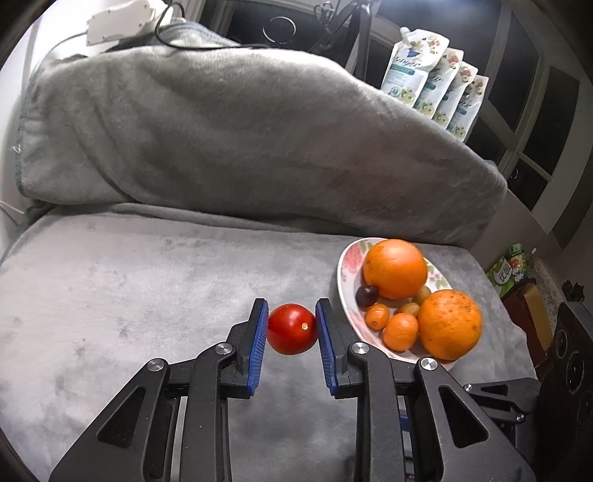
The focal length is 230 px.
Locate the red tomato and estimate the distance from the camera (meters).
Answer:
(292, 328), 0.115 meters

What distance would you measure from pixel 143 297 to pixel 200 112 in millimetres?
173

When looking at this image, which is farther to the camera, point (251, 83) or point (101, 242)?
point (101, 242)

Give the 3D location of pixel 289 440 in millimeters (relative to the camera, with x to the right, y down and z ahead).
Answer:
(-2, 138, 118)

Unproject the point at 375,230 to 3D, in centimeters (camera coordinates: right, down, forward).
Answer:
(12.5, -2.4, 32.8)

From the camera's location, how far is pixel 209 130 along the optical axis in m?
0.183

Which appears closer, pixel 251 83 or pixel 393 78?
pixel 251 83

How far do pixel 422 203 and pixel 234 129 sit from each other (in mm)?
289

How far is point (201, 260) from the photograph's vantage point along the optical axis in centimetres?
21.4

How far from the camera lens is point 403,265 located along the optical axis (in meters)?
0.205

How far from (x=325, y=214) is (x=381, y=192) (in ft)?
0.268

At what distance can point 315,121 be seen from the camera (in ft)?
0.645

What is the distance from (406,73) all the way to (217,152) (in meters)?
0.418

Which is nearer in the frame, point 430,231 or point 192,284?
point 192,284

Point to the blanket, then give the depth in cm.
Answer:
[130, 289], 16.4 cm

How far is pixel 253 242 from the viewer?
25.2cm

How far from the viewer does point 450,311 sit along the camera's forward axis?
15.9 centimetres

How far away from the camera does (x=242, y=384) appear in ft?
0.217

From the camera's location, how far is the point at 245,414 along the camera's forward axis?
0.127m
